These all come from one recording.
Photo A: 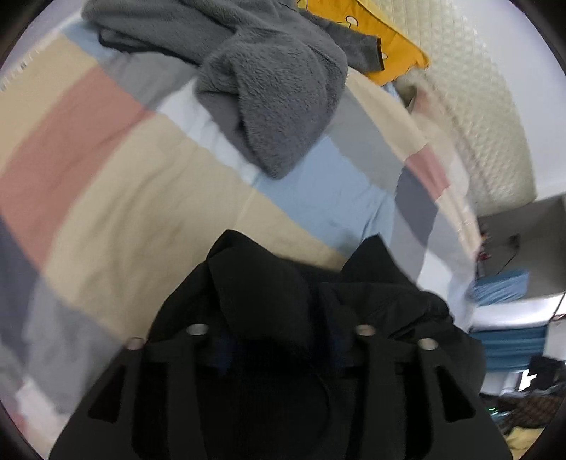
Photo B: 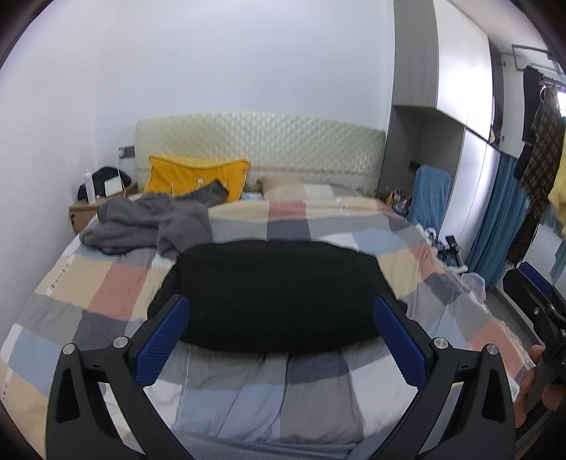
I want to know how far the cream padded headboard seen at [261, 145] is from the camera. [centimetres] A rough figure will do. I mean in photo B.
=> 129 centimeters
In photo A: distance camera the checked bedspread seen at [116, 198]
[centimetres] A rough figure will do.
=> 19 centimeters
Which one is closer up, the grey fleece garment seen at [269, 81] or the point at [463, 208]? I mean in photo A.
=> the grey fleece garment seen at [269, 81]
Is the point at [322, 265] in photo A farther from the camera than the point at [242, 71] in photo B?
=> nope
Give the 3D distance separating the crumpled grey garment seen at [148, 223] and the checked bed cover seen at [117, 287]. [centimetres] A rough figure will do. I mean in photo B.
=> 30 centimeters
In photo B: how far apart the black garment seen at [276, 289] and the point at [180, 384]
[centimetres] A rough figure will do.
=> 29 centimeters
